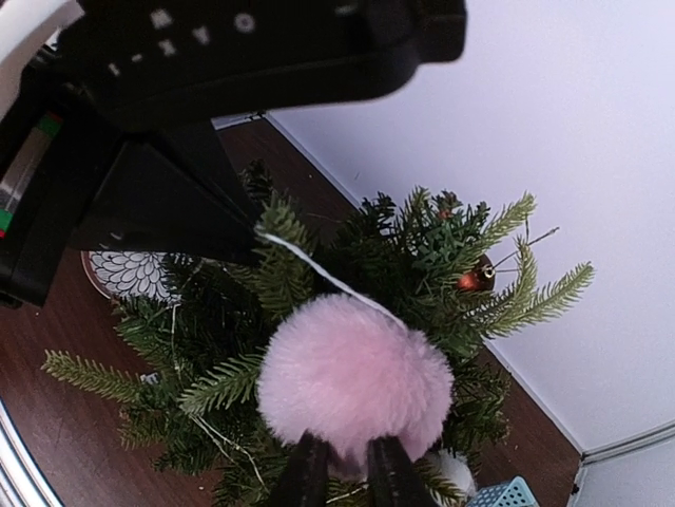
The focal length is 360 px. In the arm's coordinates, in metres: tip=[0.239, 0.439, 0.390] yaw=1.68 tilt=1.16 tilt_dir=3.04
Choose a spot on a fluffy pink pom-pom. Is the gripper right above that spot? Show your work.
Fluffy pink pom-pom: pixel (352, 380)
Where the gripper would land: (348, 442)
Error right in the image: about -0.007 m
Error up in the image: about 0.012 m
Image right, in the arm's axes = (cos(yaw), sin(yaw)) = (cos(1.68), sin(1.68)) = (-0.109, 0.994)
Image up, in the arm's axes = (-sin(yaw), cos(yaw)) = (-0.994, -0.109)
Move = error right * image right + error up * image up = -0.007 * (-0.109, 0.994) + 0.012 * (-0.994, -0.109) = (-0.011, -0.008) m
New position = tip + move = (0.239, 0.439) + (-0.011, -0.008) = (0.228, 0.431) m
Length of the move = sqrt((-0.011)^2 + (-0.008)^2) = 0.014 m
Lined up (within 0.02 m)? 0.014 < 0.02, so yes
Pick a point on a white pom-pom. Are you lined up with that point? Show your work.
White pom-pom: pixel (455, 471)
Where the gripper would land: (348, 442)
Error right in the image: about 0.065 m
Error up in the image: about -0.008 m
Image right, in the arm's axes = (cos(yaw), sin(yaw)) = (cos(1.68), sin(1.68)) = (-0.109, 0.994)
Image up, in the arm's axes = (-sin(yaw), cos(yaw)) = (-0.994, -0.109)
Move = error right * image right + error up * image up = 0.065 * (-0.109, 0.994) + (-0.008) * (-0.994, -0.109) = (0.001, 0.065) m
New position = tip + move = (0.239, 0.439) + (0.001, 0.065) = (0.240, 0.504) m
Length of the move = sqrt(0.001^2 + 0.065^2) = 0.065 m
Lined up (within 0.02 m)? 0.065 >= 0.02, so no
